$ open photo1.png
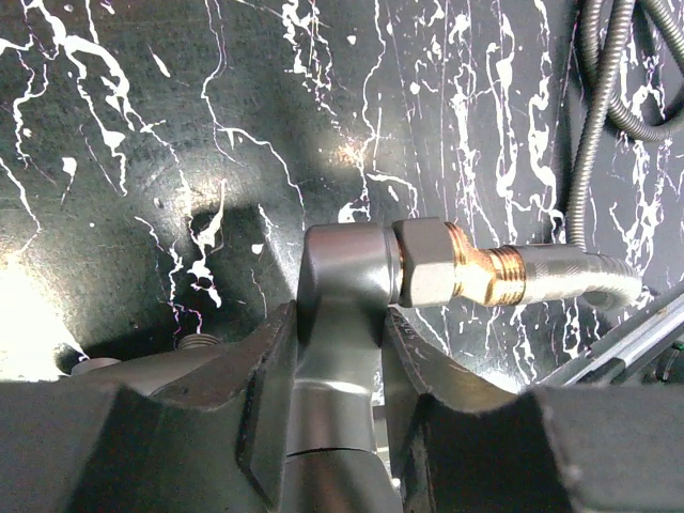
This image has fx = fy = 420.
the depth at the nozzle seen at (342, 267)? Approx. 12.3 centimeters
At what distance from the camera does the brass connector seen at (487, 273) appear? Approx. 13.3 centimeters
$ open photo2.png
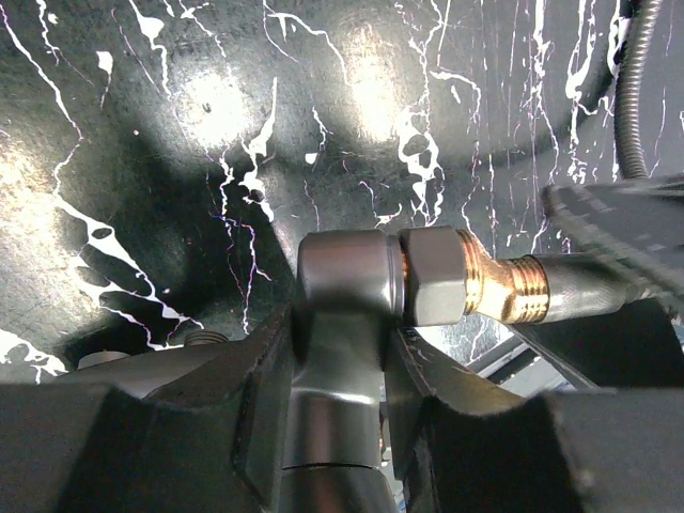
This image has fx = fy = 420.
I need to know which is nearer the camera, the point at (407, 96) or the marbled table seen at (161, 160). The marbled table seen at (161, 160)
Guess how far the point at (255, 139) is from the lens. Approx. 18.6 centimeters
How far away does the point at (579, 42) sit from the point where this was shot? Approx. 25.5 centimeters
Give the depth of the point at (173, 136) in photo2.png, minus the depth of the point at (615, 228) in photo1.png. -21.0 centimeters
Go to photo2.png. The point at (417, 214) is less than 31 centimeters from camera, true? Yep
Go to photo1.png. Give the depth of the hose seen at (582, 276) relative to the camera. Approx. 14.9 centimeters
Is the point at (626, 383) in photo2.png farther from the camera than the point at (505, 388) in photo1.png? Nope
